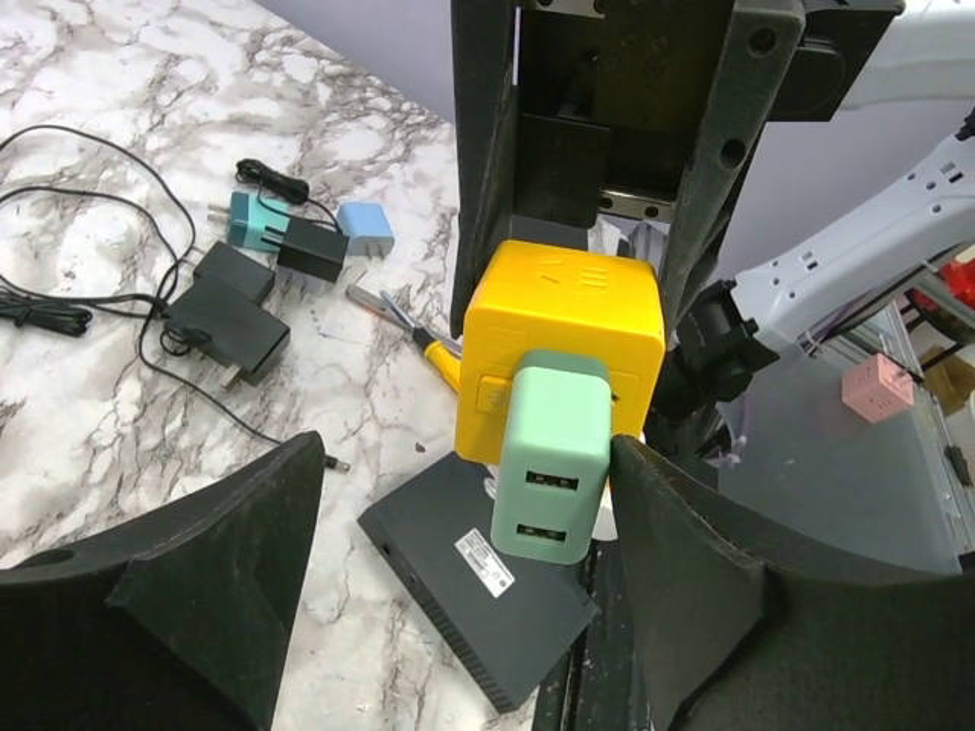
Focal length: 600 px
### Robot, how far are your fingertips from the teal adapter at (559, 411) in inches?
approx 1.0 inches

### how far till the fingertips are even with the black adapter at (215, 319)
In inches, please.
About 8.2 inches.

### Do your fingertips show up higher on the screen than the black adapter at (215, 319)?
No.

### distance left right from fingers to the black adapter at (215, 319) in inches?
Roughly 7.2 inches to the left.

